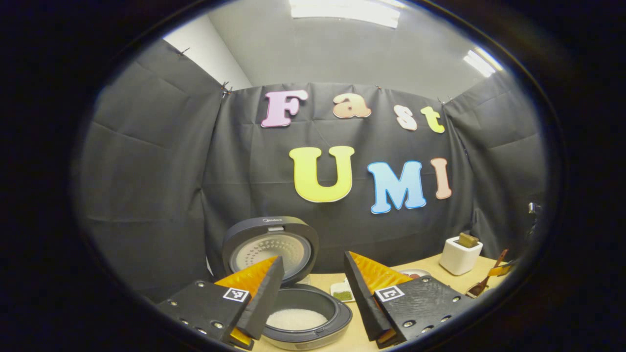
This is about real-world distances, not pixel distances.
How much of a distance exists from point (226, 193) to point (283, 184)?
34.4 cm

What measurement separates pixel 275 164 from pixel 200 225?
608 millimetres

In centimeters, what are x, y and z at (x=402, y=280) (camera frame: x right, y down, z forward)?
(7.0, 9.0, 8.1)

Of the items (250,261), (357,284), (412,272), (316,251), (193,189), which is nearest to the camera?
(357,284)

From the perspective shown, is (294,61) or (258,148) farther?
(294,61)

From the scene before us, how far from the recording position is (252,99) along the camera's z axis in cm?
98.7

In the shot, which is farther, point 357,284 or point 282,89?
point 282,89

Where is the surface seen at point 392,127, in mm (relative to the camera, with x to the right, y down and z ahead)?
(535, -384, 901)

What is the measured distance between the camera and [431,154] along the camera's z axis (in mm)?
853

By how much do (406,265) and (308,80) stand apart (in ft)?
10.20

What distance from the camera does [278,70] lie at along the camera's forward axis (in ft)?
7.02

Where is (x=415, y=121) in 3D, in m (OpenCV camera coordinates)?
(0.769, -0.482, 0.913)

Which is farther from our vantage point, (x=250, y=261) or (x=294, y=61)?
(x=294, y=61)

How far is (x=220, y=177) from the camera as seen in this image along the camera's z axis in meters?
0.81

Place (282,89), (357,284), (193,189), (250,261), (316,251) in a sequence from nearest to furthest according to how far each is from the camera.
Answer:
(357,284) → (250,261) → (316,251) → (193,189) → (282,89)

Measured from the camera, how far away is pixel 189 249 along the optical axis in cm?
55.6

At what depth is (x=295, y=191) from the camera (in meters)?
0.82

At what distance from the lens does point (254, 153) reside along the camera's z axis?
0.87 metres

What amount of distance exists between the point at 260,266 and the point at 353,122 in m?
0.99

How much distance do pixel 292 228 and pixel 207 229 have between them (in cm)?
75.7

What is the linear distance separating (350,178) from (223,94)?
128.8 cm

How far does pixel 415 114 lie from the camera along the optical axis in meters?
0.93

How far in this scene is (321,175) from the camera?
33.06 inches
